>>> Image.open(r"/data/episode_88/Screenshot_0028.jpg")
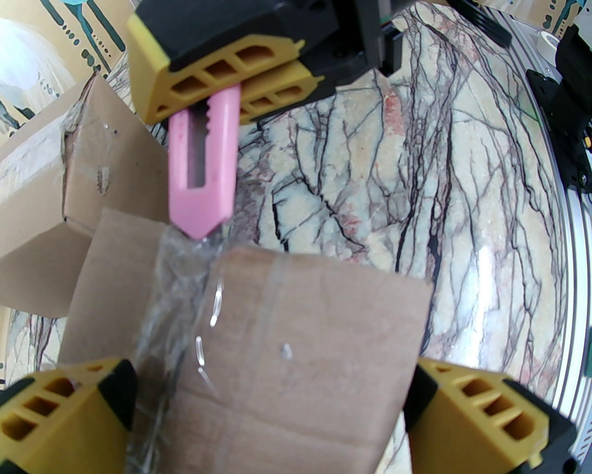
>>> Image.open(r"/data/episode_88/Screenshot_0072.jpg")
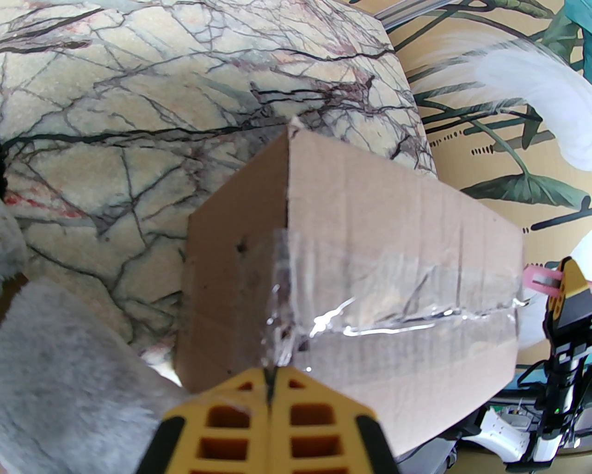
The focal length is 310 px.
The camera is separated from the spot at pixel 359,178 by 4.2 inches.
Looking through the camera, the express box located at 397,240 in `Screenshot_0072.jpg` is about 4.4 inches away.
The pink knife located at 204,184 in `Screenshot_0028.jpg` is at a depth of 4.0 inches.
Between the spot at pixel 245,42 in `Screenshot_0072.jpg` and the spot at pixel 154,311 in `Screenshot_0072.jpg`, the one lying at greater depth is the spot at pixel 245,42 in `Screenshot_0072.jpg`.
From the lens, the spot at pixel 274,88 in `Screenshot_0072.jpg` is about 12.3 inches away.
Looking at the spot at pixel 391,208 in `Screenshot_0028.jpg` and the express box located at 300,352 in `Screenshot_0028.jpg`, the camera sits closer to the express box located at 300,352 in `Screenshot_0028.jpg`.
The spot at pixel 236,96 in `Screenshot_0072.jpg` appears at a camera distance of 11.0 inches.
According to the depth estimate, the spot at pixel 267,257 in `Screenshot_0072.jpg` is 3.7 inches from the camera.
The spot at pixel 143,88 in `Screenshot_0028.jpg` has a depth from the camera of 3.4 inches.
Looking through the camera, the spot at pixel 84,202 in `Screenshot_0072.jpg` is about 7.6 inches away.
